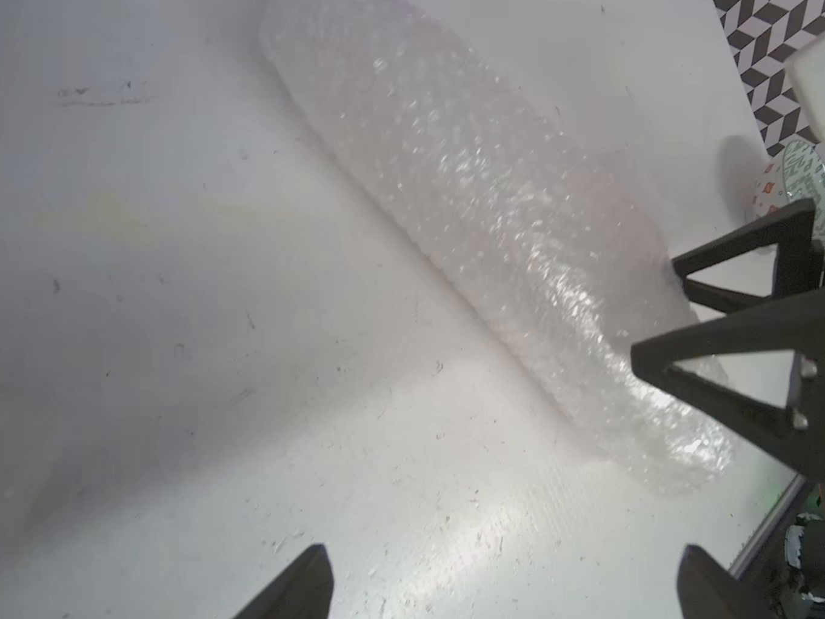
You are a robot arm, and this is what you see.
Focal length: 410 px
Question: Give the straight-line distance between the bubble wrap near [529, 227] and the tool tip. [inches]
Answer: 5.7 in.

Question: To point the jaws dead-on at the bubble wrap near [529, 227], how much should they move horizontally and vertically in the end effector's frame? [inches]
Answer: Right: 1.3 in / up: 1.3 in.

